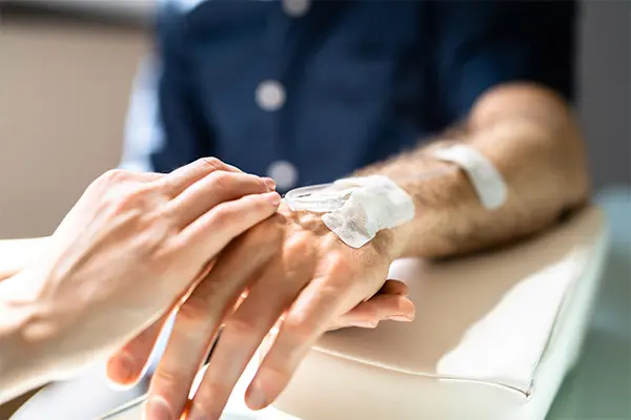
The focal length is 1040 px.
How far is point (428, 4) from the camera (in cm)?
108.9
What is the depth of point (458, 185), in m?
0.78
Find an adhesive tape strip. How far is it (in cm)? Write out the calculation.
Position in the image: (477, 173)
Endpoints: (450, 146), (505, 202)
Span in pixels = sqrt((505 - 450)^2 + (202 - 146)^2) = 78 px
True span: about 6.0 cm
Depth = focal length * true span / span in pixels = 1040 * 6.0 / 78 = 80.0 cm
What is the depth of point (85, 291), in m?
0.56
